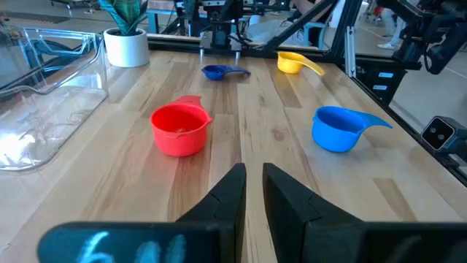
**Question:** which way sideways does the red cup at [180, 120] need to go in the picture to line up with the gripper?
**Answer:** Right.

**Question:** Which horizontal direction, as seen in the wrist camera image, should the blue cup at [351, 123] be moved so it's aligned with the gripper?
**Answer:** Left.

